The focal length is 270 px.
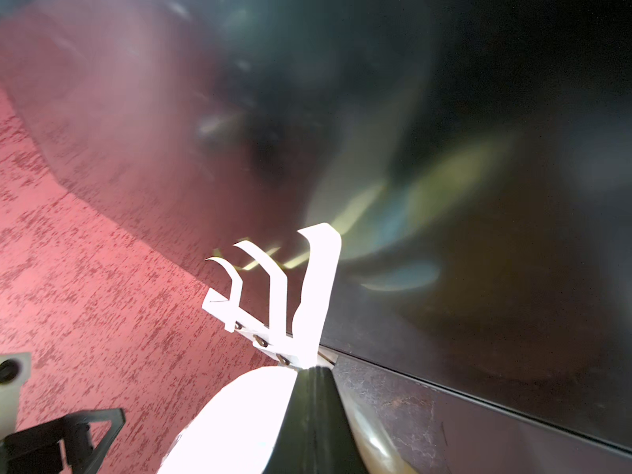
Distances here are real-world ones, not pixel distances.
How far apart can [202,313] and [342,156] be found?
29.46 inches

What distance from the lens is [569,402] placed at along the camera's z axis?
134 mm

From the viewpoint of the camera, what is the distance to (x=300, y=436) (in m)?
0.066

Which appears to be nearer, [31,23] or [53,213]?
[31,23]

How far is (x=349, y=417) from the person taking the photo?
14.6 centimetres

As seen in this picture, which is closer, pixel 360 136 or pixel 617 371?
pixel 360 136

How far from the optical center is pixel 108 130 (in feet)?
0.431

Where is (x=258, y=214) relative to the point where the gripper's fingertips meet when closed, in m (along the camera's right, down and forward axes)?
(-0.027, -0.059, 0.031)

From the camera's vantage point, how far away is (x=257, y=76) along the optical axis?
0.212 ft

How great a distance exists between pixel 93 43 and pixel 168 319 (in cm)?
70.4

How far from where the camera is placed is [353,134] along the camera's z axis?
65 mm

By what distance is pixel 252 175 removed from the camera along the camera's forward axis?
0.102 metres

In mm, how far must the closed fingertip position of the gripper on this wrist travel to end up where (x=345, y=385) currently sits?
230

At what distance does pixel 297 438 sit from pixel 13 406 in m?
0.381

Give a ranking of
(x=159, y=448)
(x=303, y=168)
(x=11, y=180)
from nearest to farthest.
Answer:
1. (x=303, y=168)
2. (x=11, y=180)
3. (x=159, y=448)

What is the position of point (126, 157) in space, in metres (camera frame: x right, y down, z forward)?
(-0.108, -0.042, 0.148)

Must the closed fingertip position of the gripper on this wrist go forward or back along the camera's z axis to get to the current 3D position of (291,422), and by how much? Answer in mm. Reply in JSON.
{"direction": "back", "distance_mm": 26}

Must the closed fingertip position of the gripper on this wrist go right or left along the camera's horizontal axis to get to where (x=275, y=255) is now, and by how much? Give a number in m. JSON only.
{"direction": "left", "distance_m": 0.024}

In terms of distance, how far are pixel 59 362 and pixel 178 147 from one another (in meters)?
0.698

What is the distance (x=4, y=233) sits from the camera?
51.7 centimetres

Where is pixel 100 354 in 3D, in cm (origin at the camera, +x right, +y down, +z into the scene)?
(-47.7, 24.3, 58.2)

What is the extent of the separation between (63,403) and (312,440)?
75.0 centimetres

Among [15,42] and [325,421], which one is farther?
[15,42]

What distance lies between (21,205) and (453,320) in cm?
79.4

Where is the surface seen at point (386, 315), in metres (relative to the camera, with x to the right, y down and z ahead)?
(0.040, 0.041, 0.154)

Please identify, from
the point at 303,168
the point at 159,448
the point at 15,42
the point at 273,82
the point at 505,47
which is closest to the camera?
the point at 505,47

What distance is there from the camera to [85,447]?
0.937 feet
